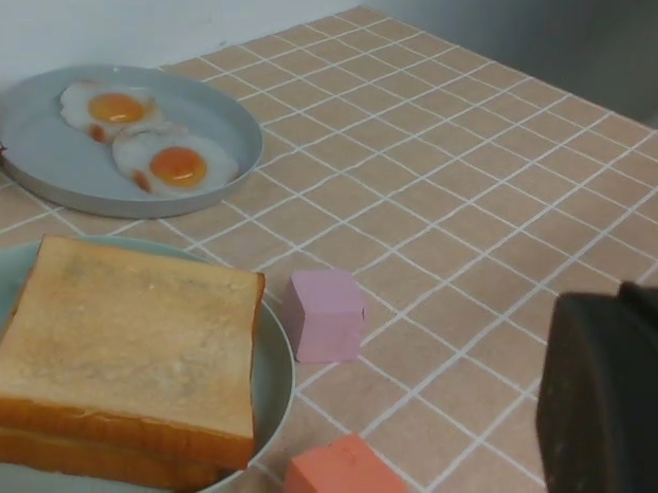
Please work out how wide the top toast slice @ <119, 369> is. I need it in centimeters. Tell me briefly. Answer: 11.6cm wide.
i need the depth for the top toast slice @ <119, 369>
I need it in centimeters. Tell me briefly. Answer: Its depth is about 43.2cm.
